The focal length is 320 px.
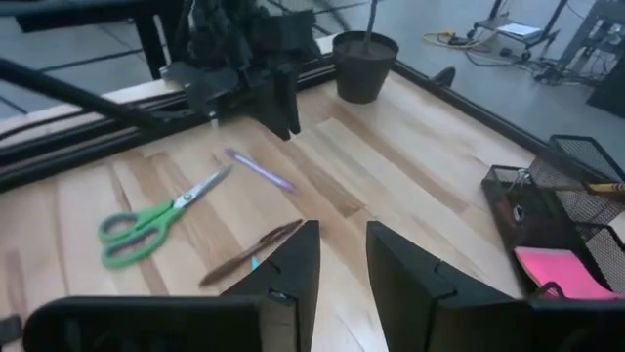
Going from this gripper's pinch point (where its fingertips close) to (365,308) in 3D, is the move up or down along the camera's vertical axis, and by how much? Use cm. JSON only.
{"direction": "down", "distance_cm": 12.1}

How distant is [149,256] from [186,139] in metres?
0.215

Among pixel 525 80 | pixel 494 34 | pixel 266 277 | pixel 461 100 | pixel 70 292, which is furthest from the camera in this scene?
pixel 494 34

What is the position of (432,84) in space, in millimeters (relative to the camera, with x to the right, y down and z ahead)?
(246, -193, 654)

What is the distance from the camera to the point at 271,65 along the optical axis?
362 mm

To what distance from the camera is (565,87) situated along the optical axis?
96.28 inches

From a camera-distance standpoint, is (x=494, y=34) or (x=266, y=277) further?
(x=494, y=34)

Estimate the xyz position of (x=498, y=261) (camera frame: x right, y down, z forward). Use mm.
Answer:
(228, 103, 388)

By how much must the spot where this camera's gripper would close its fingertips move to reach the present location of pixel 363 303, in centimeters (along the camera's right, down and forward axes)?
(4.4, 11.7, 23.4)

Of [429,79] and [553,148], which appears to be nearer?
[553,148]

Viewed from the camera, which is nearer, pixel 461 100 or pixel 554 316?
pixel 554 316

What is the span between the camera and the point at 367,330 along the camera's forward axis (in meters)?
0.324

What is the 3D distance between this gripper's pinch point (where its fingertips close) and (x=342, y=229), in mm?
304

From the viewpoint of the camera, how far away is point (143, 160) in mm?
476

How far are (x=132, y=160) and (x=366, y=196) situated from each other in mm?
353

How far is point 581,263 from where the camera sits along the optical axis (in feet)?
1.253

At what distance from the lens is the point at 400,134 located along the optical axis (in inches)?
21.84

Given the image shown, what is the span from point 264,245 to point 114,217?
7.51 inches

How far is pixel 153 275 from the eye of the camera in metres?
0.352

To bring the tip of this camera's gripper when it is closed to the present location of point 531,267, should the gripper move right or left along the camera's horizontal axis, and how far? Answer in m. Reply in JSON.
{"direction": "right", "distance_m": 0.244}

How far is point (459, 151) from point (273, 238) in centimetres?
34.9

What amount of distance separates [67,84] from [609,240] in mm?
682

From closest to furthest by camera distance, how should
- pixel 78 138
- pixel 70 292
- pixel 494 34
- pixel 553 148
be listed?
pixel 70 292, pixel 553 148, pixel 78 138, pixel 494 34

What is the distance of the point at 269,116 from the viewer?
373 mm

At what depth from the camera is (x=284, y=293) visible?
0.059 meters

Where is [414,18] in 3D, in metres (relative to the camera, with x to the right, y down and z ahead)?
(1.079, -1.707, 3.363)

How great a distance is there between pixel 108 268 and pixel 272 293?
378mm
